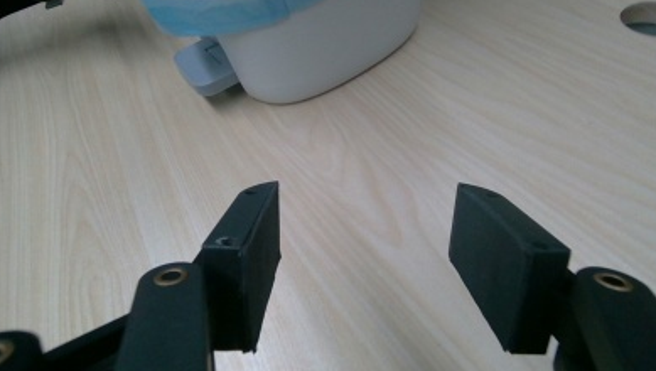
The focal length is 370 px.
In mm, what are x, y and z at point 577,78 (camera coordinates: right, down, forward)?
(179, -77, 259)

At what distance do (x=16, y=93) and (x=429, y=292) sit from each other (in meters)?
0.444

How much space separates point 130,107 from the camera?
329mm

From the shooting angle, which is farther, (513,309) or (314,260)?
(314,260)

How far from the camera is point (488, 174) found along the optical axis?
0.225 m

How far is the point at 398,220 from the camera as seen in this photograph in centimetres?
21.6

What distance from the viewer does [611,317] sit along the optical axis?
57 millimetres

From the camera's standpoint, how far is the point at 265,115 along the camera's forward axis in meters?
0.291

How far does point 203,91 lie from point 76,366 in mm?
254

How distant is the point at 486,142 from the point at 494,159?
0.015 m

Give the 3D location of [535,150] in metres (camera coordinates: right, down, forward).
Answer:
(0.131, -0.022, 0.229)

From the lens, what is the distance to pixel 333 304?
193 mm

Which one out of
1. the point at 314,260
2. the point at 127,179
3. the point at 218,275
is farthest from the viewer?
the point at 127,179

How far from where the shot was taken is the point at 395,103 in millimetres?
275

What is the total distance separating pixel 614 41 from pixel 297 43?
0.241 metres

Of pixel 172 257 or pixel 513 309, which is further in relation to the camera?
pixel 172 257

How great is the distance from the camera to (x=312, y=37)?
24.9 cm

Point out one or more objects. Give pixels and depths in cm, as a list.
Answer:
- bin [328, 37]: 25.5 cm
